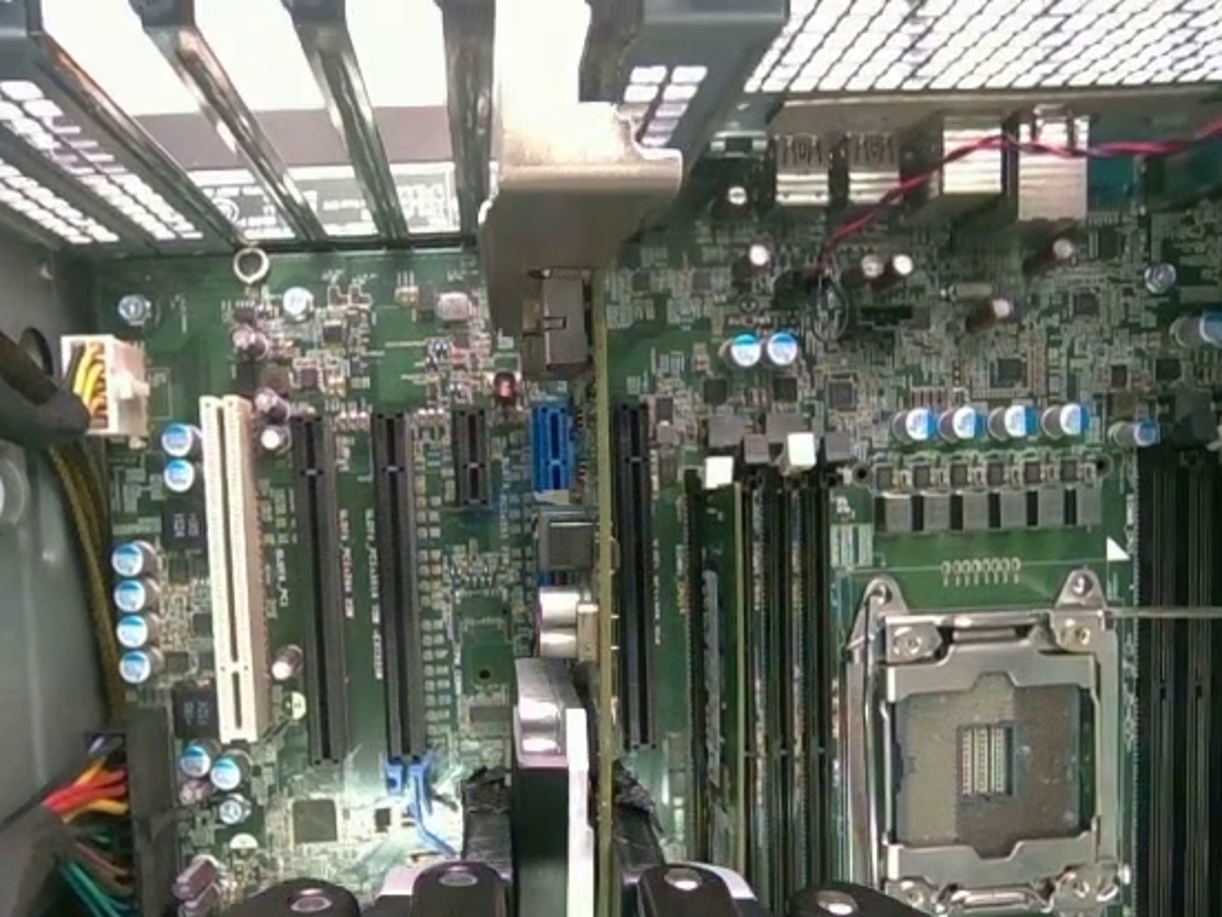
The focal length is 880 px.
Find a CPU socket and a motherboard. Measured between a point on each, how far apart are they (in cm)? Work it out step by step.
CPU socket: pixel (984, 725), depth ≈ 23.5 cm
Motherboard: pixel (908, 444), depth ≈ 23.0 cm
Gap across the image ≈ 7.9 cm
Depth gap = 23.5 − 23.0 = 0.5 cm
Total distance = √(gap across the image² + depth gap²) = √(7.9² + 0.5²) = 7.9 cm
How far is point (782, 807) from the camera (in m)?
0.23
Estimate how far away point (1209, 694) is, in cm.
23.7
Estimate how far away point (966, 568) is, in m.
0.23
